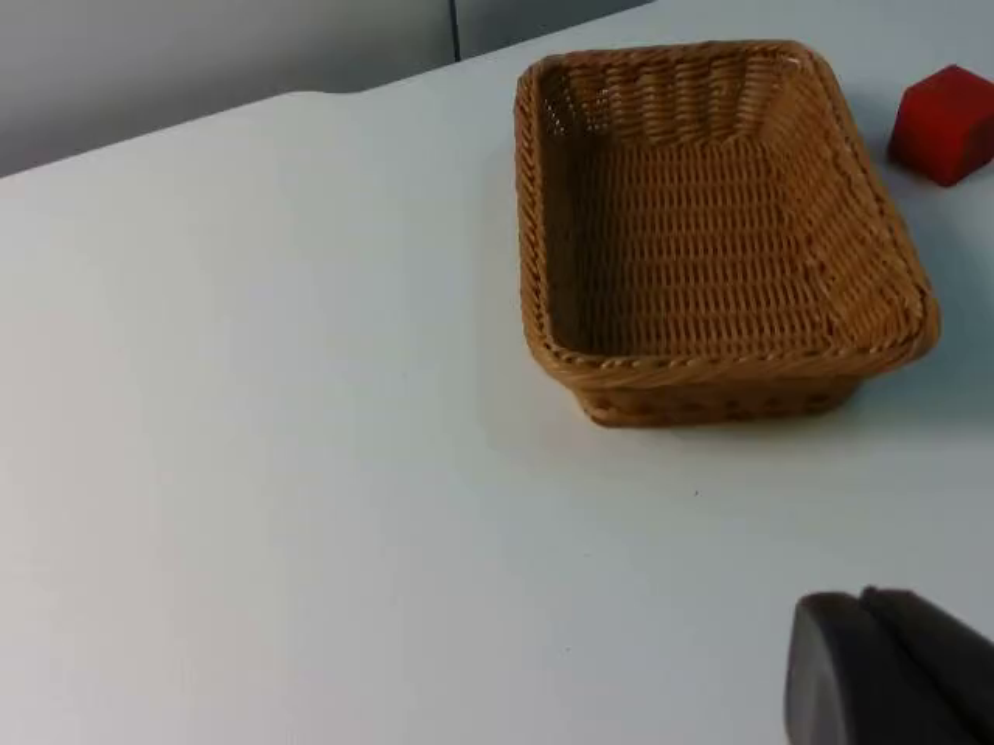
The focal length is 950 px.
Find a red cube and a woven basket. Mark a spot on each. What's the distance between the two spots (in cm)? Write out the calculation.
Red cube: at (943, 131), depth ~ 60.9 cm
Woven basket: at (722, 270), depth ~ 57.5 cm
Offset across the image ~ 17.3 cm
Depth offset = 60.9 - 57.5 = 3.4 cm
Straight-line distance = sqrt(offset across the image**2 + depth offset**2) = sqrt(17.3**2 + 3.4**2) = 17.6 cm
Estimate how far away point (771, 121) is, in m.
0.64
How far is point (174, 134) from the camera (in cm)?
74.5
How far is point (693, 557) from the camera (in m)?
0.46
